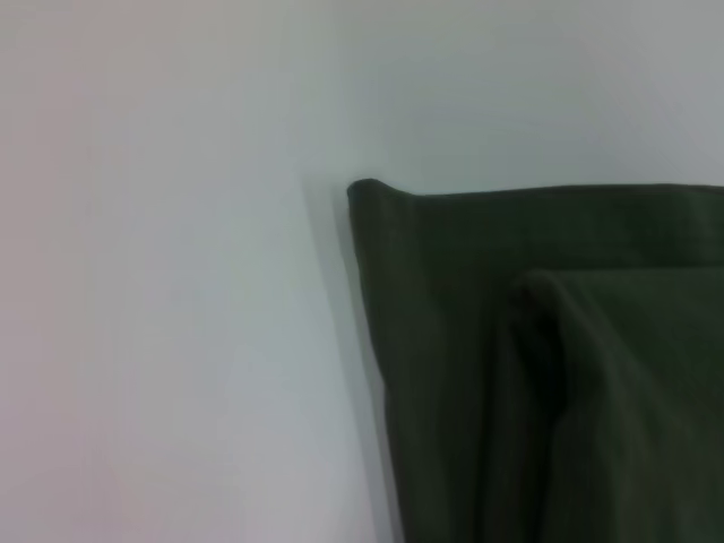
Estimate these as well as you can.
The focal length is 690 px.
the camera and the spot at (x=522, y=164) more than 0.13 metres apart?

Yes

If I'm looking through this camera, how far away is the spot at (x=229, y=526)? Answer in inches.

Approximately 7.1 inches

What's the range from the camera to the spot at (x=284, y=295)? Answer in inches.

Approximately 8.2 inches

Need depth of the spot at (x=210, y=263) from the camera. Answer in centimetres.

Approximately 20.3 centimetres

